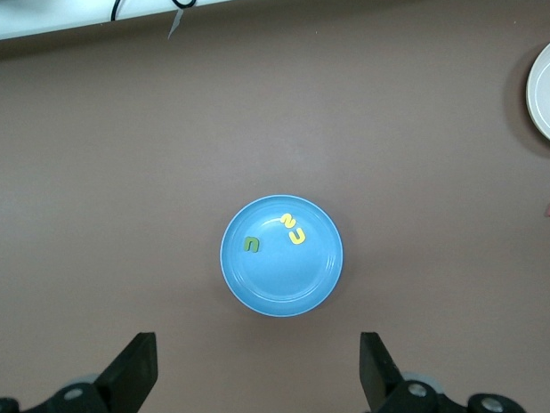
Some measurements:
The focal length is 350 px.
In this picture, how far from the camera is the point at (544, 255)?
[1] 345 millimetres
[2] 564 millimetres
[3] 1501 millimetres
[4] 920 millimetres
2
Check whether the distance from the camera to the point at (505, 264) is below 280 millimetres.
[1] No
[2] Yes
1
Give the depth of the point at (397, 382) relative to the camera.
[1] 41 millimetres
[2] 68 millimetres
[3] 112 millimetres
3
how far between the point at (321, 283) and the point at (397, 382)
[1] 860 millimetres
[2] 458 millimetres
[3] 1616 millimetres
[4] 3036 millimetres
2
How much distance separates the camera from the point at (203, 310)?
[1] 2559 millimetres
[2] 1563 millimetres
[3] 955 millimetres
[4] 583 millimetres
4
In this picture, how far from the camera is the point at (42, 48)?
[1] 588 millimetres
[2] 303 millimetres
1
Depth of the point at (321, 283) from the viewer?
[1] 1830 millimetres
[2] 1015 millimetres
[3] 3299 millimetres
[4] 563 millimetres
4
